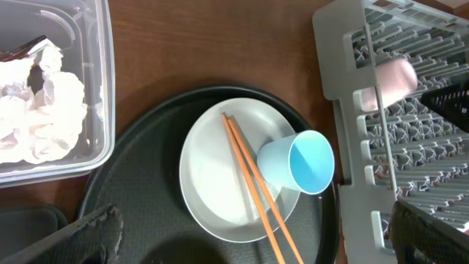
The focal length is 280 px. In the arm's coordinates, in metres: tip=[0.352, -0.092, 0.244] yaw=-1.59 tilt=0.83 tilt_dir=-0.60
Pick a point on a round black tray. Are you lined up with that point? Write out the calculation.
Round black tray: pixel (168, 245)
Where the gripper would land if lowered vertically: (138, 188)
Offset right in the image ~ 0.038 m
Offset up in the image ~ -0.064 m
Image right, in the arm's axes = (cos(yaw), sin(yaw)) = (cos(-1.59), sin(-1.59)) = (-0.019, -1.000)
Image up, in the arm's axes = (-sin(yaw), cos(yaw)) = (1.000, -0.019)
Move = offset right * image right + offset up * image up = 0.038 * (-0.019, -1.000) + (-0.064) * (1.000, -0.019) = (-0.065, -0.037) m
Goal = tip + move = (0.352, -0.092) + (-0.065, -0.037) = (0.287, -0.129) m
Length of the move = sqrt((-0.065)**2 + (-0.037)**2) = 0.075 m
Lined up (within 0.02 m)? 0.075 >= 0.02, so no
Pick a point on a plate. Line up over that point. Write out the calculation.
Plate: pixel (217, 197)
Where the gripper would land if lowered vertically: (138, 188)
Offset right in the image ~ 0.095 m
Offset up in the image ~ -0.011 m
Image right, in the arm's axes = (cos(yaw), sin(yaw)) = (cos(-1.59), sin(-1.59)) = (-0.019, -1.000)
Image up, in the arm's axes = (-sin(yaw), cos(yaw)) = (1.000, -0.019)
Move = offset right * image right + offset up * image up = 0.095 * (-0.019, -1.000) + (-0.011) * (1.000, -0.019) = (-0.013, -0.095) m
Goal = tip + move = (0.352, -0.092) + (-0.013, -0.095) = (0.339, -0.187) m
Length of the move = sqrt((-0.013)**2 + (-0.095)**2) = 0.096 m
Already lined up (within 0.02 m)? 0.096 >= 0.02, so no
